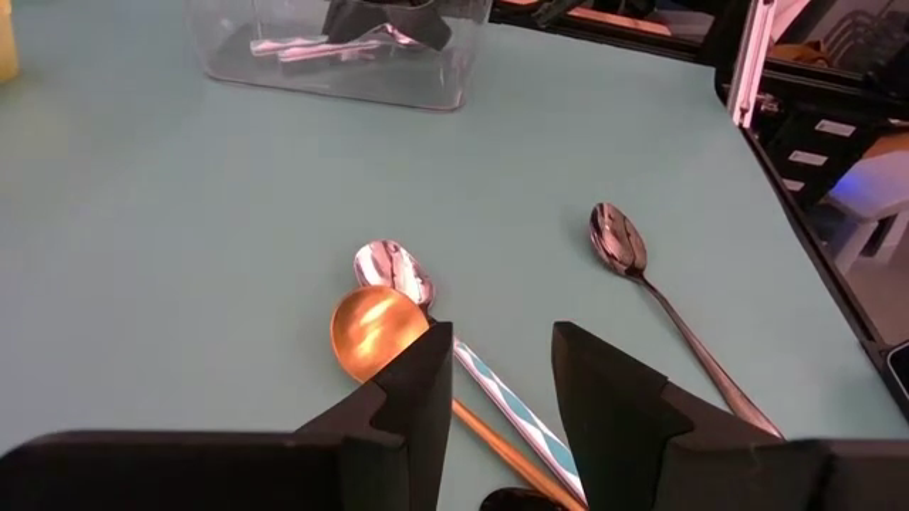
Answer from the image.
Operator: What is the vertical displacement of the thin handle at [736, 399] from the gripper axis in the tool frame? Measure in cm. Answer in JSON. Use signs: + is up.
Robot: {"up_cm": -9.5}
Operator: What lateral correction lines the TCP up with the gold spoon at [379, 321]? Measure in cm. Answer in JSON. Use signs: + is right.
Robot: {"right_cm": -4.7}
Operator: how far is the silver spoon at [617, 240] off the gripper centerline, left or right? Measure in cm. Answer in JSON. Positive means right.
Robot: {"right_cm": 9.2}
